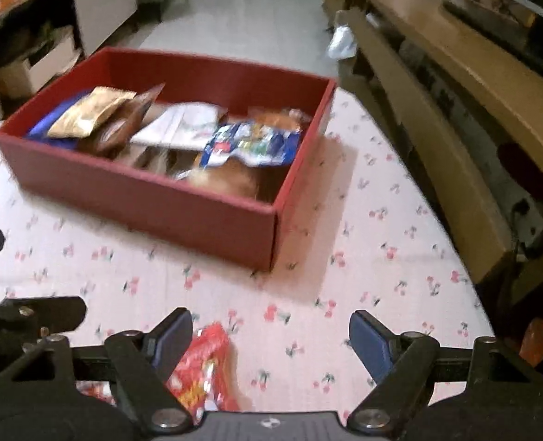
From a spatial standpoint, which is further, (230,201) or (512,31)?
(512,31)

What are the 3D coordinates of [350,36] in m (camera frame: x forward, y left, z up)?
(0.873, -0.227, 0.531)

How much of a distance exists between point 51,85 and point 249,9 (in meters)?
1.695

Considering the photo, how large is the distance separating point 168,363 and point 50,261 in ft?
0.677

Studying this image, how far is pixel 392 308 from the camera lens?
0.774ft

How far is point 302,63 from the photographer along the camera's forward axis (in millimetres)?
1159

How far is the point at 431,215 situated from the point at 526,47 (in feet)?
1.161

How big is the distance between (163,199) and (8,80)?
0.828 metres

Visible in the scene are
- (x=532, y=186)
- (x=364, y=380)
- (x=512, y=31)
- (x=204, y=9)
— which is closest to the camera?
(x=364, y=380)

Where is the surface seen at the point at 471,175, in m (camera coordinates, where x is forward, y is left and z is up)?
(0.276, -0.184, 0.042)

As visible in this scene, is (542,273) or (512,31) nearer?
(542,273)

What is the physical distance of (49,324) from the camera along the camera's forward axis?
0.122m

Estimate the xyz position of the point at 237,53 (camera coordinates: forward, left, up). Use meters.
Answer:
(1.182, 0.127, 0.627)

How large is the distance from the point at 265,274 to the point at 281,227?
0.049 m

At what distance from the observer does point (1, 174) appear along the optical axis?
302 millimetres

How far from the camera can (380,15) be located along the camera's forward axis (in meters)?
0.611

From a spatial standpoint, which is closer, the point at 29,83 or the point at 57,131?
the point at 57,131

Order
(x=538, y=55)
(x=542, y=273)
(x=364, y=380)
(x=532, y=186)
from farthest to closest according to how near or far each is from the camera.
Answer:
(x=538, y=55) > (x=532, y=186) > (x=542, y=273) > (x=364, y=380)

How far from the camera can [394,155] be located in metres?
0.355

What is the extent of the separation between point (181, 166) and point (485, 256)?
0.838ft

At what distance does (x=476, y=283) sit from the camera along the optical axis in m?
0.252

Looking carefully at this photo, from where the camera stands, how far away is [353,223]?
286 millimetres

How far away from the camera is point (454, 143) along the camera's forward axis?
0.308 m
